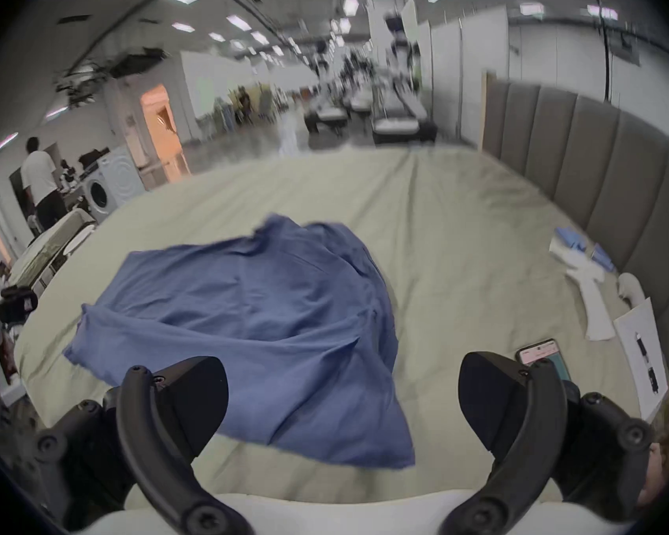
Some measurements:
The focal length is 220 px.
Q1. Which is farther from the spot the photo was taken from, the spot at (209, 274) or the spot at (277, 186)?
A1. spot at (277, 186)

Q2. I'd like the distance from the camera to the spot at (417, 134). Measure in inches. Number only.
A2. 77.5

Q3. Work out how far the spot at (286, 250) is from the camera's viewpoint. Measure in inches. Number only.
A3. 13.6

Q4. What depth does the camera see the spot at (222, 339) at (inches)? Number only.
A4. 9.7

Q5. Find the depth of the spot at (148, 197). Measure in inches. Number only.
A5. 32.2

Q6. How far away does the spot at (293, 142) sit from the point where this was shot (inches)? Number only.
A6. 126.3

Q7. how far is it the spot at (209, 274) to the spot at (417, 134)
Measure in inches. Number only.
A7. 94.6

